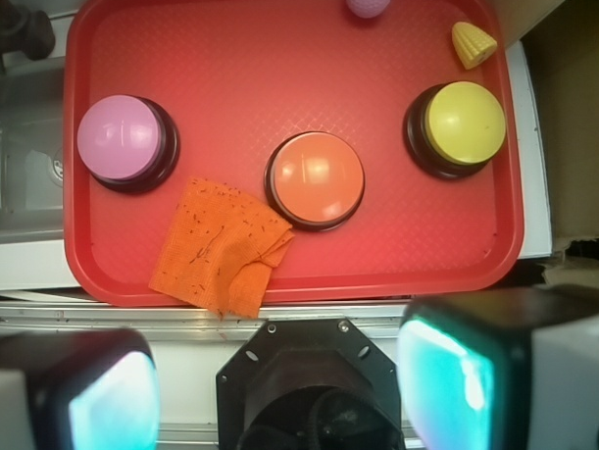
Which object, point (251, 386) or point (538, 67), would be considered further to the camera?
point (538, 67)

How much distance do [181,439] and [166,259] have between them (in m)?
0.16

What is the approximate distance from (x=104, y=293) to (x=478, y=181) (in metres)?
0.35

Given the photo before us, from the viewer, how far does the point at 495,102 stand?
0.929ft

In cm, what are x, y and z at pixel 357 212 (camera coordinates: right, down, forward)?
(5.2, -1.2, 29.3)

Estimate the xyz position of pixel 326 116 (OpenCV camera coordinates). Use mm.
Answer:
(25, -99, 296)

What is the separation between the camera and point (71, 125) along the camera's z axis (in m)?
0.27

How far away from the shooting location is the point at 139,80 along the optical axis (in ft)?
0.93

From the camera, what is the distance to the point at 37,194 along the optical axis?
269mm

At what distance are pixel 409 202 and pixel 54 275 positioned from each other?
326mm

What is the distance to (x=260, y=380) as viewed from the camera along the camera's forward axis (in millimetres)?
239

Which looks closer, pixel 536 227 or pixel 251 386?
pixel 251 386

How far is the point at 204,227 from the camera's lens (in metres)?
0.27

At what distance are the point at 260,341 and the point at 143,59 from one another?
0.27 meters

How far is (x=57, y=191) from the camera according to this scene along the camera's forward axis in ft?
0.89

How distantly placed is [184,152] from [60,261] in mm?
147

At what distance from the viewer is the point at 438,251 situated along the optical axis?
0.30 m

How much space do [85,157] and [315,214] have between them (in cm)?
18.9

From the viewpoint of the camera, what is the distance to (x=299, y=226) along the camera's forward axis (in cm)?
28.1

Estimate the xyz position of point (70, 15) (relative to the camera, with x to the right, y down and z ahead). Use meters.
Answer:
(-0.224, -0.207, 0.284)
